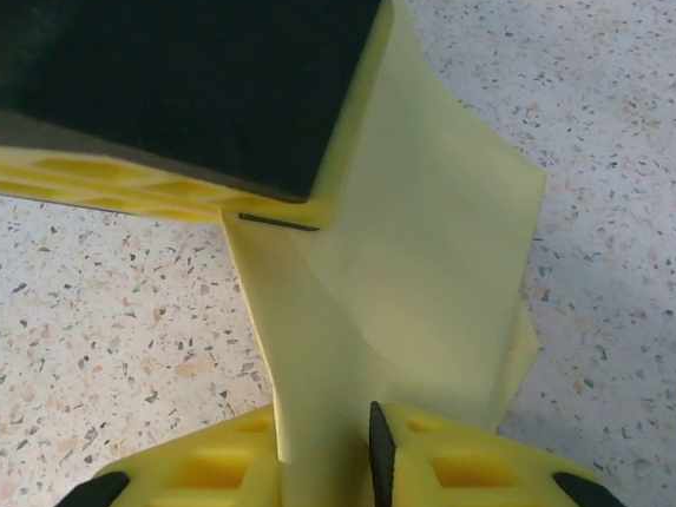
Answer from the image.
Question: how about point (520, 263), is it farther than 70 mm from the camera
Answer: Yes.

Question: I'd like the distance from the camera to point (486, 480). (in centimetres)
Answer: 6.9 cm.

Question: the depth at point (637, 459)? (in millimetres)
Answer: 122 mm.

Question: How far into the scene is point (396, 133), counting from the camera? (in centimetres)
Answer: 16.8 cm.

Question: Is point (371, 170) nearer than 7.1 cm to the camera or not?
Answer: No.

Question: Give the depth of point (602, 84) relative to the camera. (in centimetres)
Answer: 18.9 cm.

